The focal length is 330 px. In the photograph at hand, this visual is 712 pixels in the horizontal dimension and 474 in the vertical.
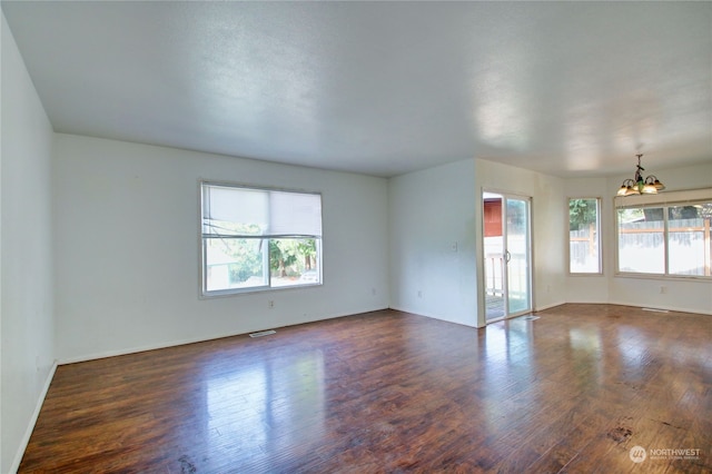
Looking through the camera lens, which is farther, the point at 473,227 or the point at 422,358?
the point at 473,227

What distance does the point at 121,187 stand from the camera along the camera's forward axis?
4.00m

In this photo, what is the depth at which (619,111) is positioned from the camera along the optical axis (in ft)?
10.4

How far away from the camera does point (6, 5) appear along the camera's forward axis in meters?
1.71

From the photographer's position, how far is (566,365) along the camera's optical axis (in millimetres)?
3422

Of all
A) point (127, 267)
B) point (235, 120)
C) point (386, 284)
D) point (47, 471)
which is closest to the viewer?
point (47, 471)

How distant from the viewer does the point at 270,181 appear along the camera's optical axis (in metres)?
5.08

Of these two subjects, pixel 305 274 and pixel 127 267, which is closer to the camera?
pixel 127 267

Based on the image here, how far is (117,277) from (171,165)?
1531mm

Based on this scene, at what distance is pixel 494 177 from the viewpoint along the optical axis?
5.24 meters

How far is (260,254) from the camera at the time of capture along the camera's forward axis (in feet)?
16.4

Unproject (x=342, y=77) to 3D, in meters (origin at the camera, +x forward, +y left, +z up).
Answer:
(2.47, 0.10, 1.19)

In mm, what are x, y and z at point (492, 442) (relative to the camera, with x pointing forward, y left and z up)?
(2146, -882, -1329)

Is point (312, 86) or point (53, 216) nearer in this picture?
point (312, 86)

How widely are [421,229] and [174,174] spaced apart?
12.7ft

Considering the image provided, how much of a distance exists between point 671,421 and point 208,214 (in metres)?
5.07

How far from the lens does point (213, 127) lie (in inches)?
139

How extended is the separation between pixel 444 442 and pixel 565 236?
237 inches

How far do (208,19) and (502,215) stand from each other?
5004mm

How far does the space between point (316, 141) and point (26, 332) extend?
3128 mm

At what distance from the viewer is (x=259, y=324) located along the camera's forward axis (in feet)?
16.2

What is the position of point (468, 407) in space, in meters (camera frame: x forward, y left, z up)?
(2.59, -0.88, -1.33)

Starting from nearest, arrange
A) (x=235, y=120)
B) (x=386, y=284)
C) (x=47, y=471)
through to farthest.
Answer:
1. (x=47, y=471)
2. (x=235, y=120)
3. (x=386, y=284)
